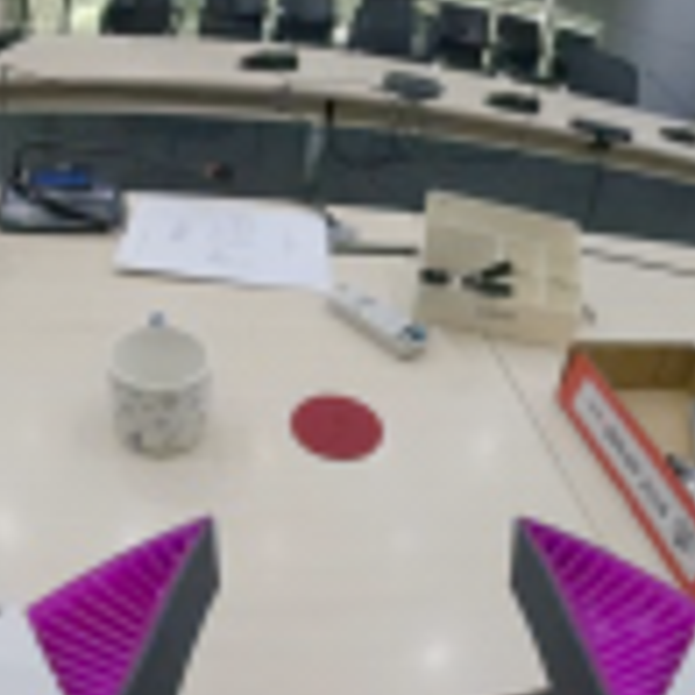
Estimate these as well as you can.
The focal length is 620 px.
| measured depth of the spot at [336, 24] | 486.3 cm. |
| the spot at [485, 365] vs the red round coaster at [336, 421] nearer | The red round coaster at [336, 421]. |
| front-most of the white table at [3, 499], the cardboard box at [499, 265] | The white table. |
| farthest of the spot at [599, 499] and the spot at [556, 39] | The spot at [556, 39]. |
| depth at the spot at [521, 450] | 61.5 cm. |
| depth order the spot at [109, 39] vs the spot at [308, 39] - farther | The spot at [308, 39]. |
